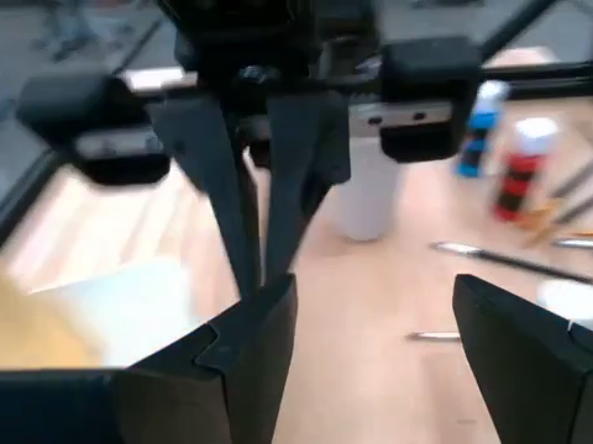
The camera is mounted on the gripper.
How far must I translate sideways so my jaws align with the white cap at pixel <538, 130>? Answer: Measured sideways from the fingers, the position of the white cap at pixel <538, 130> is 6.1 inches right.
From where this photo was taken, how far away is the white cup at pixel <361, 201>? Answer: In this image, the depth of the white cup at pixel <361, 201> is roughly 13.2 inches.
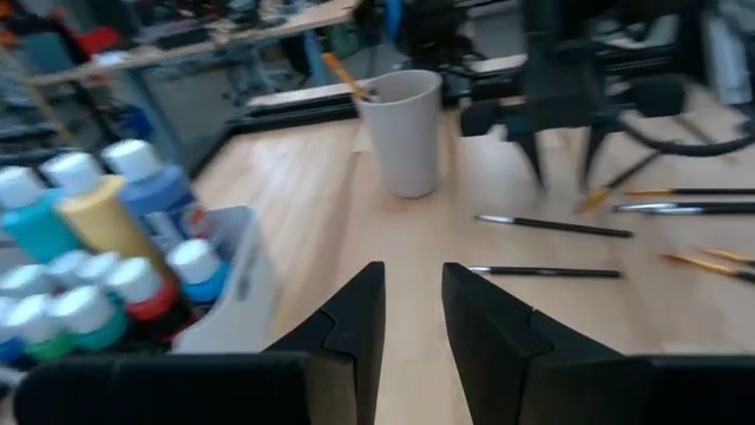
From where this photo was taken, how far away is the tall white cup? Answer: In this image, the depth of the tall white cup is roughly 14.0 inches.
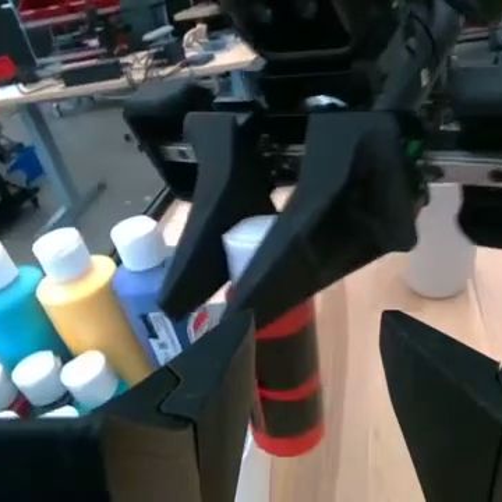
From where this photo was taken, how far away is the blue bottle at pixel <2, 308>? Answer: In this image, the depth of the blue bottle at pixel <2, 308> is roughly 10.6 inches.
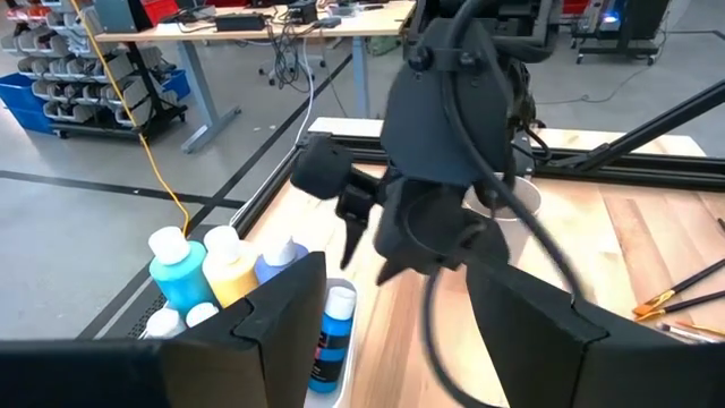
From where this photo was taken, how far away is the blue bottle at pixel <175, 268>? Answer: In this image, the depth of the blue bottle at pixel <175, 268> is roughly 12.5 inches.
